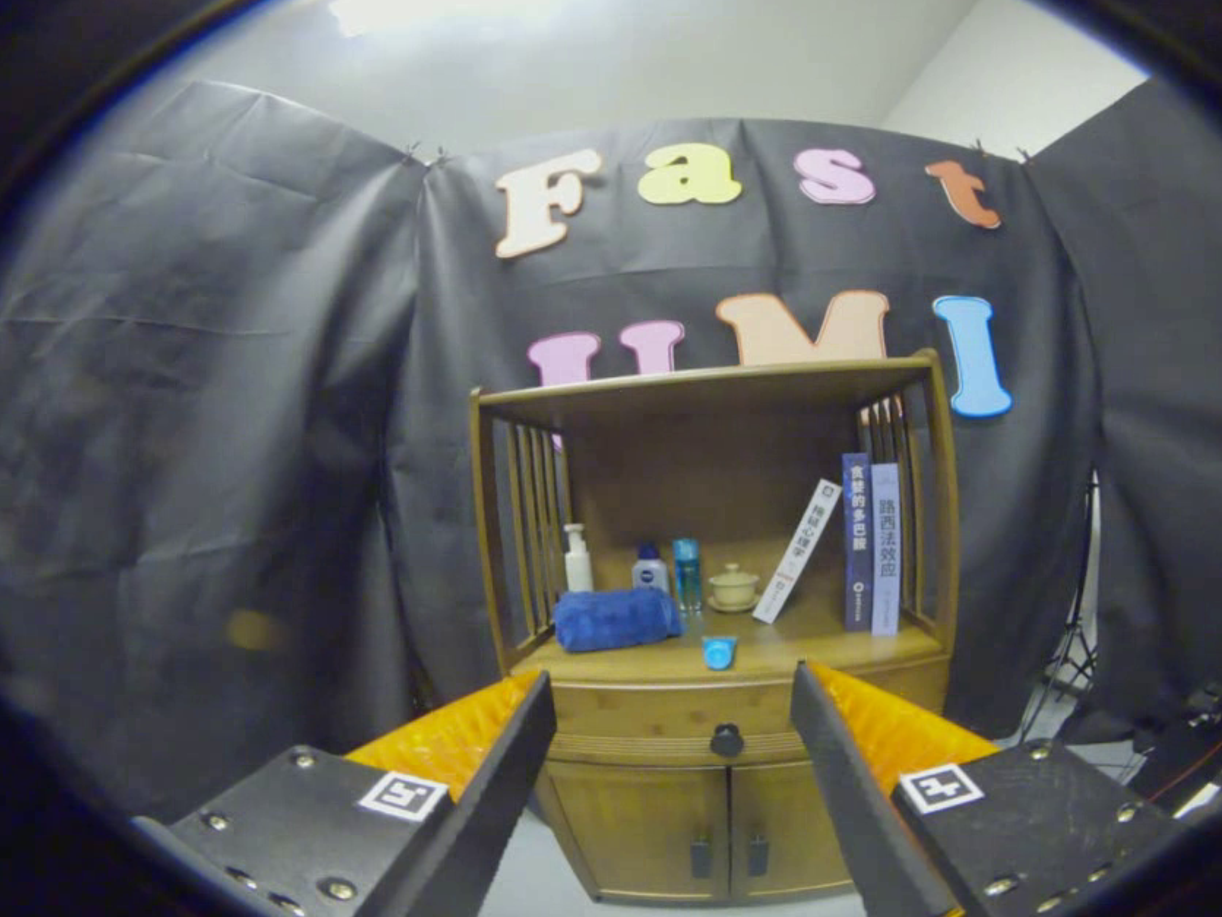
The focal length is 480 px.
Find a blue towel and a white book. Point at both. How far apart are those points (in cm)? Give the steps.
Blue towel: at (630, 616), depth: about 63.4 cm
White book: at (825, 496), depth: about 65.9 cm
Difference in the image plane: about 33.2 cm
Depth difference = 65.9 - 63.4 = 2.5 cm
Total distance = sqrt(difference in the image plane^2 + depth difference^2) = sqrt(33.2^2 + 2.5^2) = 33.3 cm
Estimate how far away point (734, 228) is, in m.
0.89
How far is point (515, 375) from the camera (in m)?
0.91
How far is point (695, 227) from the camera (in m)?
0.89
